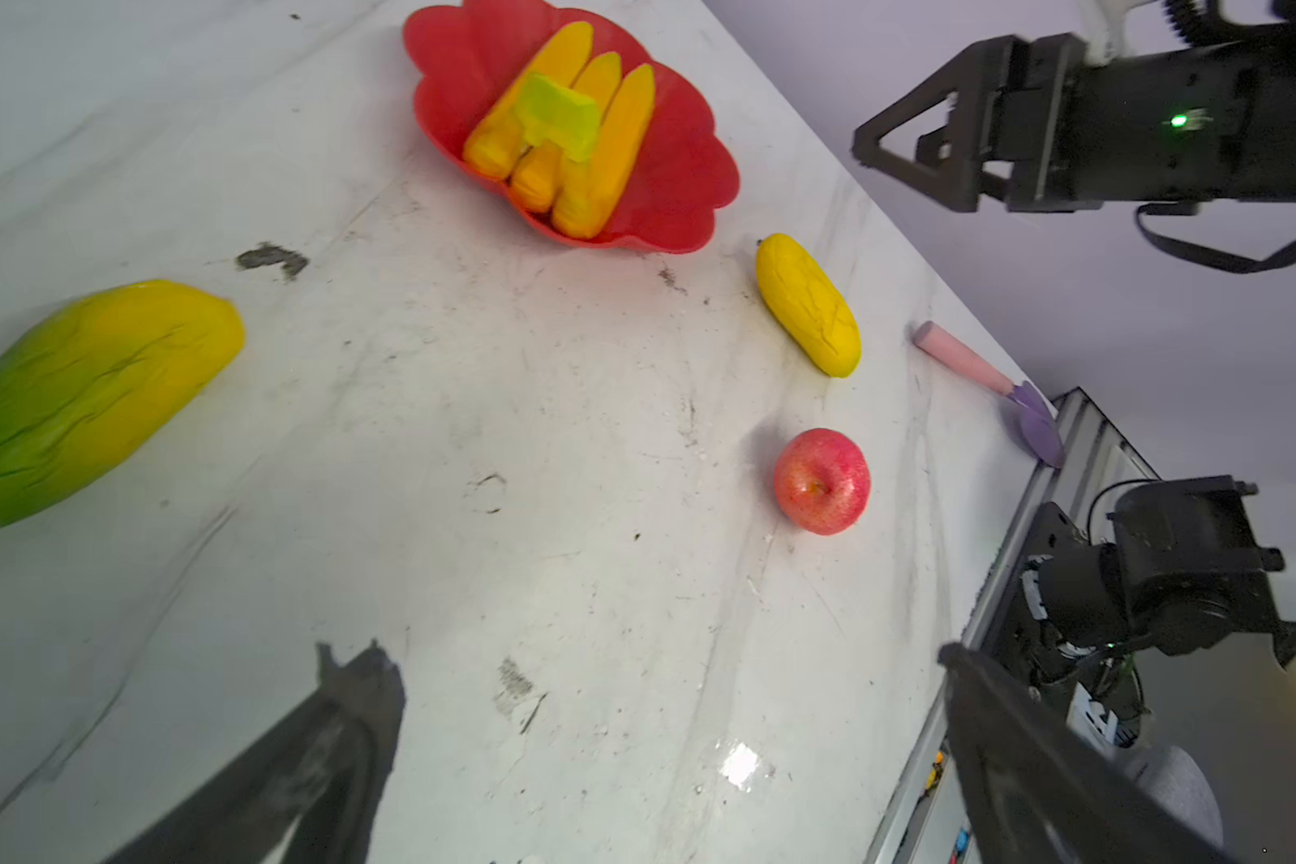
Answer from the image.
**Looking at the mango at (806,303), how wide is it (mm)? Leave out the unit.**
49

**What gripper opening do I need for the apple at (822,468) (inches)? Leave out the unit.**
2.3

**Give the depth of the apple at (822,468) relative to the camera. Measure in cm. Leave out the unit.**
34.0

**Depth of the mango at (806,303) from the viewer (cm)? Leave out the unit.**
43.3

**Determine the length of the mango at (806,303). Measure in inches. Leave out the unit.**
4.8

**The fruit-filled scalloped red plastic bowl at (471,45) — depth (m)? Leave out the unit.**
0.404

